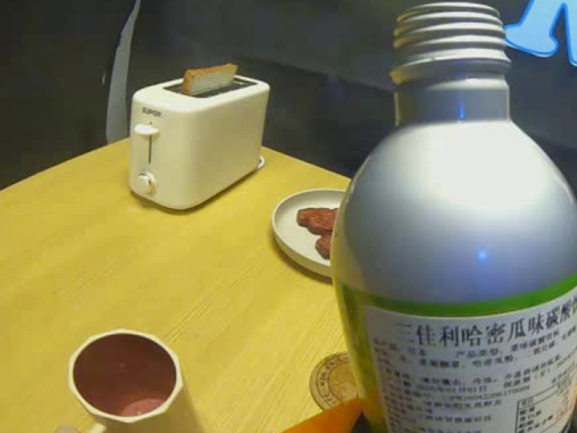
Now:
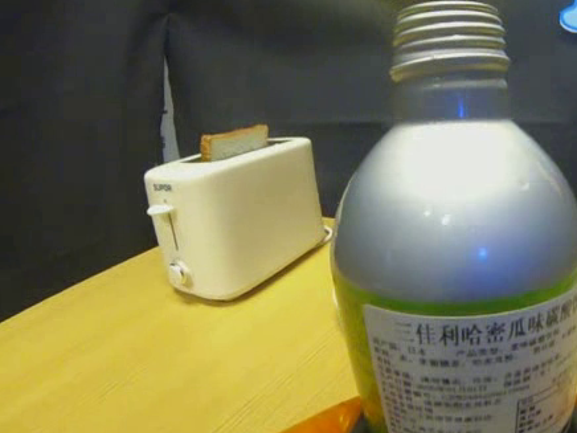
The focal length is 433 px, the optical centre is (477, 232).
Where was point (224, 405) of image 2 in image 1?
[189, 298]
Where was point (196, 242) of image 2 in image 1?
[168, 161]
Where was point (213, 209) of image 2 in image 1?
[191, 137]
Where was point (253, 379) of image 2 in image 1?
[209, 280]
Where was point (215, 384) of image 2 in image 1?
[180, 282]
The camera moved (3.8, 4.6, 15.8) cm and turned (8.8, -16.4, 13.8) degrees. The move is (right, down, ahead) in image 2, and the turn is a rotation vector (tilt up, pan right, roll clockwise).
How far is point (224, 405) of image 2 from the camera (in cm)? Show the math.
Match in image 1: (189, 298)
Lens distortion: too large to triangulate
Depth ≈ 25.6 cm
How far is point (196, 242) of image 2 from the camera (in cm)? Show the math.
Match in image 1: (168, 161)
Lens distortion: too large to triangulate
Depth ≈ 38.6 cm
